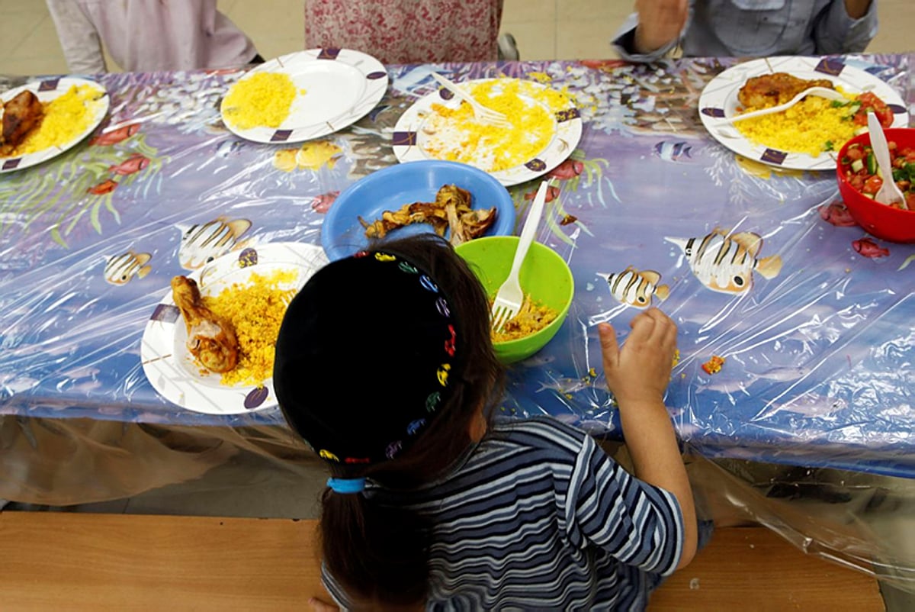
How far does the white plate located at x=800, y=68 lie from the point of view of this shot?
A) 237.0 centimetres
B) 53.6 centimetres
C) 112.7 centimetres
C) 112.7 centimetres
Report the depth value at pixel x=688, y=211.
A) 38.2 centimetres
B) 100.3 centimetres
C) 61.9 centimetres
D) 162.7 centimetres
B) 100.3 centimetres
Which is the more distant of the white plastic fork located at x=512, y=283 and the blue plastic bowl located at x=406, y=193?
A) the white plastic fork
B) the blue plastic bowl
B) the blue plastic bowl
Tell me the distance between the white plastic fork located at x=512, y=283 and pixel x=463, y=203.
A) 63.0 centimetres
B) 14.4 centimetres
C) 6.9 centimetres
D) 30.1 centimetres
B) 14.4 centimetres
